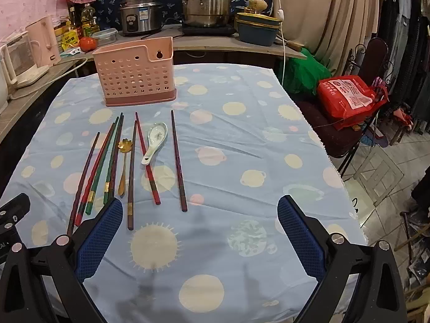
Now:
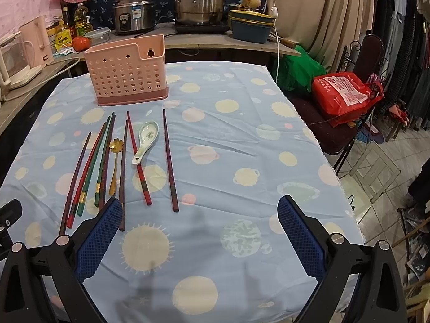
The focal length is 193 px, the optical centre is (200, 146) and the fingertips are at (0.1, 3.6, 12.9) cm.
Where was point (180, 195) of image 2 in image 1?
[188, 196]
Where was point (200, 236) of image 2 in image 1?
[207, 235]
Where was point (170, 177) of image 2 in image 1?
[178, 178]
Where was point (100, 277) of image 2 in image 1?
[109, 275]
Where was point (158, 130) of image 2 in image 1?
[166, 131]
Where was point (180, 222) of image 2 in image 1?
[188, 222]
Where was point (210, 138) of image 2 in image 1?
[217, 139]
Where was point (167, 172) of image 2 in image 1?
[175, 172]
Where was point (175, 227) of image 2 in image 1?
[183, 227]
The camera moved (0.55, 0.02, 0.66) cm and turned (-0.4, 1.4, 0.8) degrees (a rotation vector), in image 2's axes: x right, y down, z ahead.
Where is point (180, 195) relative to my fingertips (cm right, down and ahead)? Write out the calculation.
Match in image 1: (188, 196)
Lens distortion: small
Without the rotation = (188, 196) rotated by (0.4, -1.4, -0.8) degrees = (184, 195)
Disparity in x = 184 - 180 = 4 px, too small to triangulate
Depth by eye ≈ 26.2 cm
Right of the camera ≈ -2.9 cm
Down from the camera ≈ 6.9 cm
Offset = (right, down, depth) - fingertips = (-2.9, 6.9, 26.2) - (0.1, 3.6, 12.9) = (-3.0, 3.3, 13.3) cm
Is that point where the fingertips would close? no
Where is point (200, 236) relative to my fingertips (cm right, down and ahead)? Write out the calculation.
Match in image 1: (207, 235)
Lens distortion: small
Without the rotation = (207, 235) rotated by (0.4, -1.4, -0.8) degrees = (203, 233)
Disparity in x = 203 - 200 = 3 px, too small to triangulate
Depth by eye ≈ 22.0 cm
Right of the camera ≈ 0.0 cm
Down from the camera ≈ 11.1 cm
Offset = (right, down, depth) - fingertips = (0.0, 11.1, 22.0) - (0.1, 3.6, 12.9) = (-0.1, 7.5, 9.1) cm
Is that point where the fingertips would close? no
